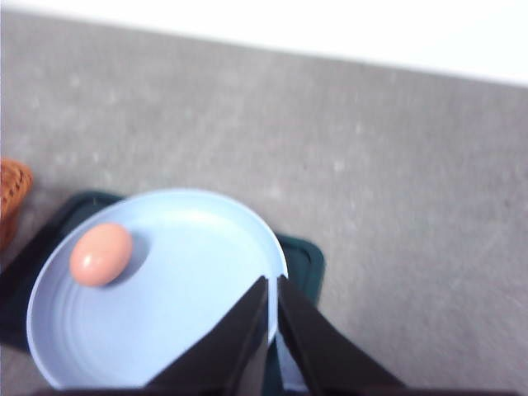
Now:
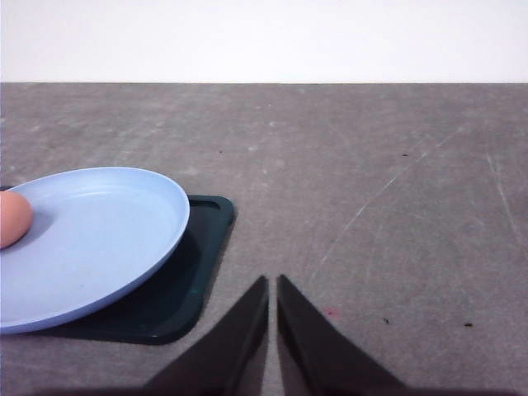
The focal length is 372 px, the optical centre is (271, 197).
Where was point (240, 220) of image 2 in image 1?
[330, 275]
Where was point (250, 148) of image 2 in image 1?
[336, 166]
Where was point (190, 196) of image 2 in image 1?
[280, 238]
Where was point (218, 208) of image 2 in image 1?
[308, 258]
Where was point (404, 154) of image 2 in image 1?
[506, 204]
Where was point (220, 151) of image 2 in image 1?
[305, 165]
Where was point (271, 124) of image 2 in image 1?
[358, 129]
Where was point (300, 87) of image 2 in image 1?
[390, 70]
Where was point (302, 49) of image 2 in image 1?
[402, 29]
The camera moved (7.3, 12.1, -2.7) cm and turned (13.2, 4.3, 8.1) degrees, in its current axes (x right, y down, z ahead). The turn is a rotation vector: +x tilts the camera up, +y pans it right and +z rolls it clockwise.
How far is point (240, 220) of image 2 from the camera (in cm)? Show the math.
In image 1: (330, 275)
Lens distortion: small
Without the rotation = (330, 275) rotated by (-13.2, -4.3, -8.1) degrees = (322, 361)
Parallax in y = 361 - 220 = 141 px
Pixels from centre = 361 - 197 = 164 px
Depth = (focal length * move down - pixels from centre * move ahead) / parallax = (372 * 12.1 - 164 * (-2.7)) / 141 = (4501.2 - (-442.8)) / 141 = 4944 / 141 = 35.1 cm
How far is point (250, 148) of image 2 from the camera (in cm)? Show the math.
In image 1: (336, 166)
Lens distortion: small
Without the rotation = (336, 166) rotated by (-13.2, -4.3, -8.1) degrees = (309, 245)
Parallax in y = 245 - 148 = 97 px
Pixels from centre = 245 - 197 = 48 px
Depth = (focal length * move down - pixels from centre * move ahead) / parallax = (372 * 12.1 - 48 * (-2.7)) / 97 = (4501.2 - (-129.6)) / 97 = 4630.8 / 97 = 47.7 cm
